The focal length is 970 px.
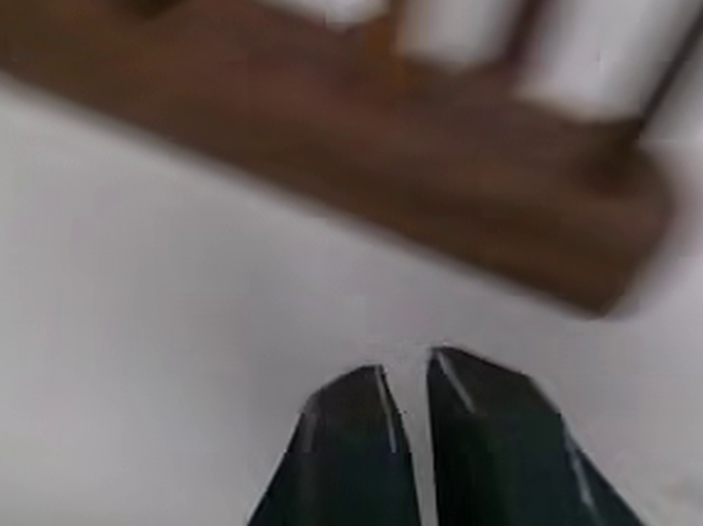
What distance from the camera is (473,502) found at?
0.239ft

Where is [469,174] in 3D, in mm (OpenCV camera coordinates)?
(18, -13, 151)

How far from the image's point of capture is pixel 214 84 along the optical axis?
0.512 feet

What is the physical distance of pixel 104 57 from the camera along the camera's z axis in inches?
6.31

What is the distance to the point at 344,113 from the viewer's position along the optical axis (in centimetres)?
15.4

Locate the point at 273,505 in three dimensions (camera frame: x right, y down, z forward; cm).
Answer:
(-0.6, 1.9, 7.3)

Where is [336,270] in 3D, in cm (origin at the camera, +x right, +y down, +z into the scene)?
(-0.2, 0.1, 15.4)

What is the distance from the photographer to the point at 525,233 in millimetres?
153

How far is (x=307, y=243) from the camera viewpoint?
0.156 m

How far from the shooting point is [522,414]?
0.254 feet

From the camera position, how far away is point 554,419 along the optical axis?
7.7 cm

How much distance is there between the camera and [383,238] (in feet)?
0.521
